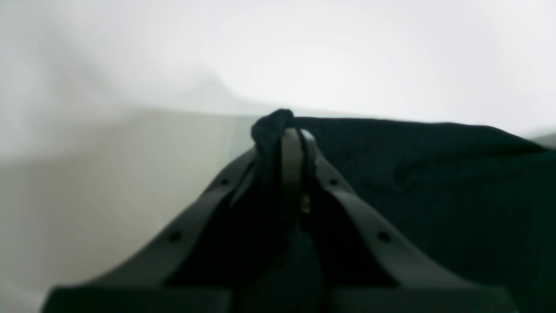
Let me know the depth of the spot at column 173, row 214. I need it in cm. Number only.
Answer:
13.1
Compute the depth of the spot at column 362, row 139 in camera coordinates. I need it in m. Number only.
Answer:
0.151
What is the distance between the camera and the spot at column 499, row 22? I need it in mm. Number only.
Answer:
191
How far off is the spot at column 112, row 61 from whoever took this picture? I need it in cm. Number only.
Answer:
13.1
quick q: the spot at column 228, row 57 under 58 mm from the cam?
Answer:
no
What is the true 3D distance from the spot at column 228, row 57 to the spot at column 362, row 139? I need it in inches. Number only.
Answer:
3.8
